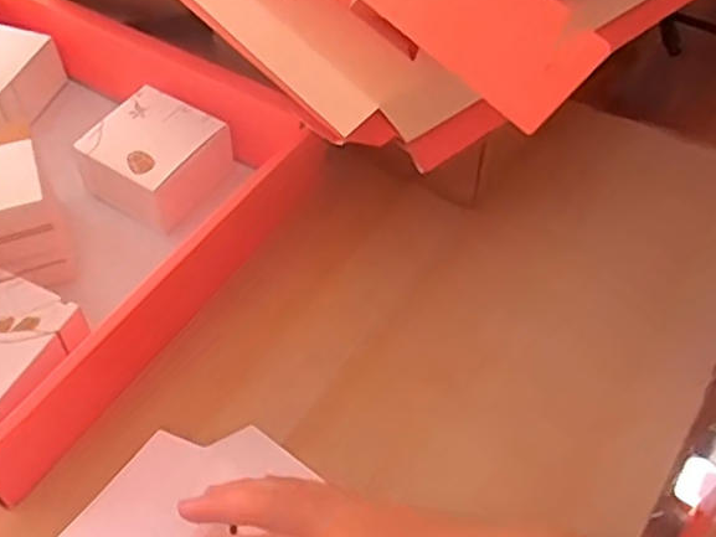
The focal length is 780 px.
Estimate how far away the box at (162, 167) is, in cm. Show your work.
Opposite edges: (106, 203), (202, 110)
Physical span: about 10.1 cm
Span in pixels = sqrt((202 - 106)^2 + (203 - 110)^2) = 134 px
Depth = focal length * physical span / span in pixels = 780 * 10.1 / 134 = 58.8 cm
